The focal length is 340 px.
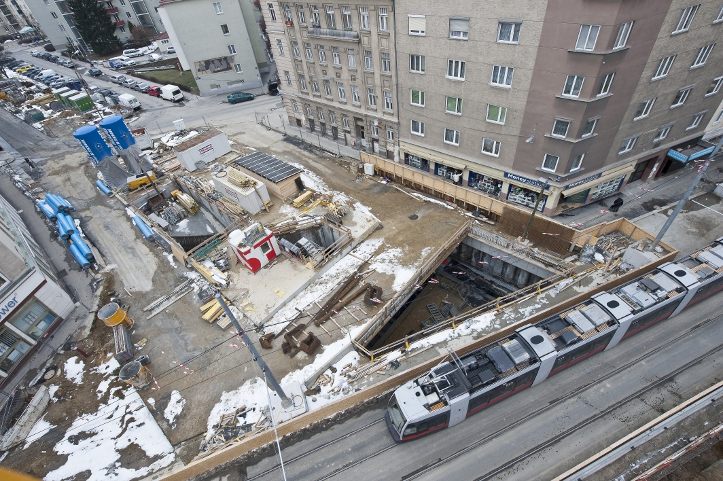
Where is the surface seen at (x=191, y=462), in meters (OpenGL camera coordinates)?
(-8.98, -11.73, -17.88)

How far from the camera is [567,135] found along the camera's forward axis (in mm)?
25406

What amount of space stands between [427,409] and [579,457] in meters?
8.41

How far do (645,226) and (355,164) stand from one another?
27695 millimetres

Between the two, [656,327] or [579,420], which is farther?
[656,327]

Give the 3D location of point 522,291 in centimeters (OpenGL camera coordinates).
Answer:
(1149, -362, -2423)

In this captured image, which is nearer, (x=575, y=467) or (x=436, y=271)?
(x=575, y=467)

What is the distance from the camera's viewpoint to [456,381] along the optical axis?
57.5 ft

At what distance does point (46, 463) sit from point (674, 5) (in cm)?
4720

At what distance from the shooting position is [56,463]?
62.9 ft

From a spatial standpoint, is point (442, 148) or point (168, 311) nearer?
point (168, 311)

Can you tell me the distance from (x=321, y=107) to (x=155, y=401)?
34833 millimetres

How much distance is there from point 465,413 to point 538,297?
10745 millimetres

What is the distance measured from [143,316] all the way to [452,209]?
27476mm

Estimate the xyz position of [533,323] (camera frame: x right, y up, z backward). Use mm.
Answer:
(10748, -5214, -21234)

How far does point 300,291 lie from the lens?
26359mm

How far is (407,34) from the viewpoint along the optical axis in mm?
28953

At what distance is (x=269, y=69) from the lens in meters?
66.4

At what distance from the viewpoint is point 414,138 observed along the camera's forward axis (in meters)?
35.0

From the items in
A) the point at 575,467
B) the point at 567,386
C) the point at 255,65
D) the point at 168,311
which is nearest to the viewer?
the point at 575,467

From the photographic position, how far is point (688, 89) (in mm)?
27234

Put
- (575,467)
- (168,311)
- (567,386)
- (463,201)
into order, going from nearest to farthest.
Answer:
1. (575,467)
2. (567,386)
3. (168,311)
4. (463,201)

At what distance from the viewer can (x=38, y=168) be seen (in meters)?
44.6
